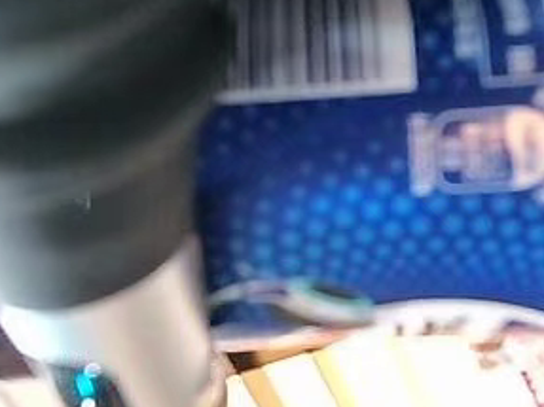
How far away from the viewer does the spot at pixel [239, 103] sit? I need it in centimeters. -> 8.6
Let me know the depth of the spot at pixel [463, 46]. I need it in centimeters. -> 8.6
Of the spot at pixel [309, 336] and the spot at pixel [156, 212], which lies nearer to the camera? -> spot at pixel [156, 212]
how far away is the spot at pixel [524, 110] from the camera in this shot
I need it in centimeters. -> 8.3
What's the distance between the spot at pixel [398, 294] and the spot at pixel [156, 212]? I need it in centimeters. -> 3.8
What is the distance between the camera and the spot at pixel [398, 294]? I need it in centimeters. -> 8.7
